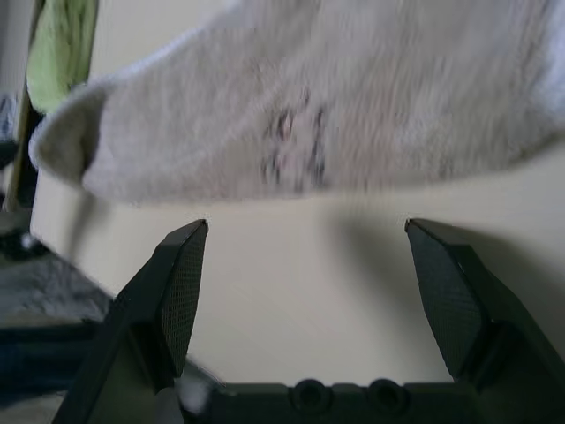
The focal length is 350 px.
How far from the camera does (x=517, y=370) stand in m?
0.072

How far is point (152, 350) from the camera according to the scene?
0.271ft

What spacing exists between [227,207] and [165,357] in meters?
0.153

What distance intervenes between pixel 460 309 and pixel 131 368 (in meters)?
0.080

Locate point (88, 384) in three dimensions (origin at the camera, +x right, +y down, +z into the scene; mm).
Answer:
(-35, 32, 64)

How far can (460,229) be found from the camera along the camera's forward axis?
134 millimetres

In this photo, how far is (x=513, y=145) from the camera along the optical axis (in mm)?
121

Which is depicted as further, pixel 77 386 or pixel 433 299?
pixel 433 299

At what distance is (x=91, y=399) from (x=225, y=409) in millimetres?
25

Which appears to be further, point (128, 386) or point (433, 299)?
point (433, 299)

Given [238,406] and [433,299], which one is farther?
[433,299]

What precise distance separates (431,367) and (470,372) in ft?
0.208

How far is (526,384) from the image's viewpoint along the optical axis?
0.228 ft

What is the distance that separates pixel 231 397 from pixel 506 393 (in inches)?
2.38

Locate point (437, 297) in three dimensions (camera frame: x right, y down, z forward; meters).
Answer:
(0.047, 0.025, 0.102)

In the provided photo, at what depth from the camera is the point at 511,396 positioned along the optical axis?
74 millimetres

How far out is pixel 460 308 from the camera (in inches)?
3.42

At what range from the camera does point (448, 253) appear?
95mm

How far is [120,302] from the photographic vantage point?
0.273 ft

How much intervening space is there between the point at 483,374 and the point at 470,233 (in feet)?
0.209

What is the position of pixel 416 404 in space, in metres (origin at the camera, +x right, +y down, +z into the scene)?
(0.024, 0.033, 0.058)
